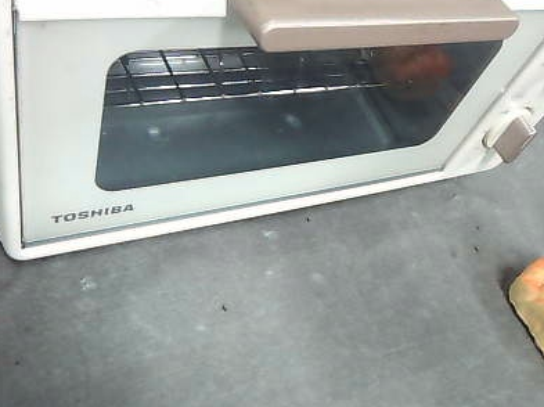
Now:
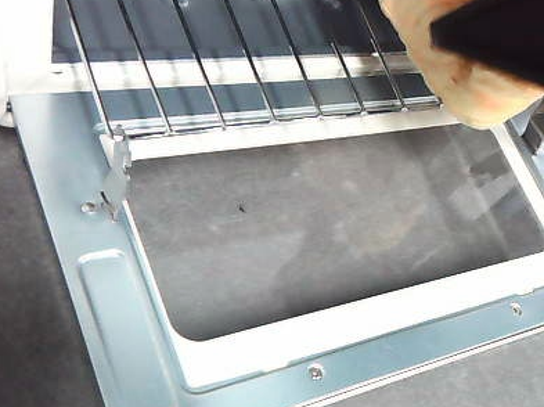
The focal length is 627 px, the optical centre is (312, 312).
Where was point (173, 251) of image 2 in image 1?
[167, 351]
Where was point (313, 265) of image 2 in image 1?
[289, 350]
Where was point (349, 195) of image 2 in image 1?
[317, 285]
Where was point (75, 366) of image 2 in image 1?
out of view
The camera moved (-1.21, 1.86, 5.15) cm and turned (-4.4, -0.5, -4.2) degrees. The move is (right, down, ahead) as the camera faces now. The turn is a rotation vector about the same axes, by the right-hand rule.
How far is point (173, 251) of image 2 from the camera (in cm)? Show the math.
Same point in image 1: (167, 351)
Lens distortion: small
With the camera's turn undone = (167, 351) rotated by (4.4, 0.5, 4.2) degrees = (172, 292)
Parallax in y = 292 − 251 = 41 px
Pixels from centre = 292 − 312 = -20 px
Depth = (focal length × move down − pixels from centre × move ahead) / parallax = (627 × 1.86 − (-20) × 5.15) / 41 = (1166.22 − (-103)) / 41 = 1269.22 / 41 = 31.0 cm
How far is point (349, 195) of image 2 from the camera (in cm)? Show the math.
Same point in image 1: (317, 285)
Lens distortion: small
With the camera's turn undone = (317, 285) rotated by (4.4, 0.5, 4.2) degrees = (326, 237)
Parallax in y = 237 − 195 = 42 px
Pixels from centre = 237 − 312 = -75 px
Depth = (focal length × move down − pixels from centre × move ahead) / parallax = (627 × 1.86 − (-75) × 5.15) / 42 = (1166.22 − (-386.25)) / 42 = 1552.47 / 42 = 37.0 cm
